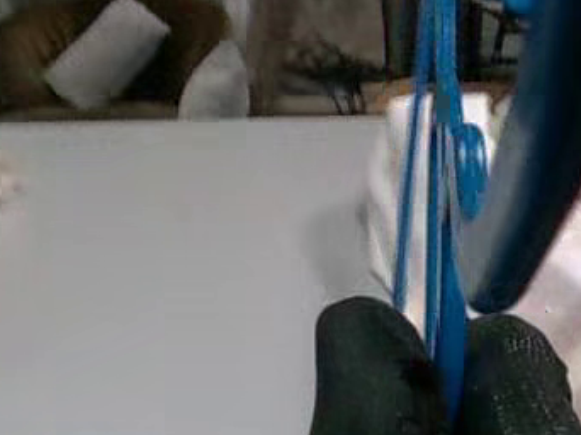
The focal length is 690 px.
Tell me the distance from the viewpoint to the point at (267, 272). A rough figure will do.
Answer: about 0.46 meters
Tell me the distance from the viewpoint to the point at (473, 338). A rough figure will do.
Answer: about 0.08 meters
Tell me the distance from the viewpoint to the point at (549, 396). A rough figure will do.
Answer: about 0.07 meters
Tell me the distance from the viewpoint to the point at (29, 415). A rough figure will do.
Answer: about 0.33 meters
Tell me the distance from the viewpoint to the point at (520, 148). A rough figure will do.
Answer: about 0.05 meters
